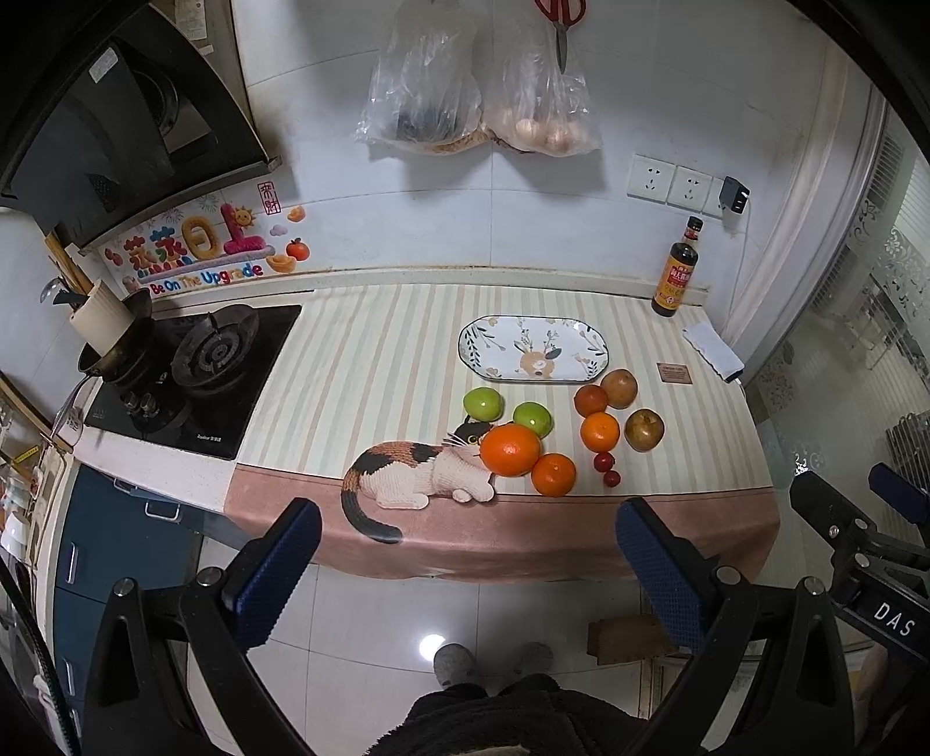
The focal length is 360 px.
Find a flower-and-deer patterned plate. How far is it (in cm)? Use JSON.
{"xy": [505, 348], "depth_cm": 65.3}
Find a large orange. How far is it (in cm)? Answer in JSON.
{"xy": [598, 429], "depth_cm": 50.9}
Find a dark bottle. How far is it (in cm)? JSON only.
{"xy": [683, 256], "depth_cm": 59.0}
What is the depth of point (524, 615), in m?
1.02
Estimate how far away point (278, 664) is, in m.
0.88
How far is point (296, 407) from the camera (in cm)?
59.3
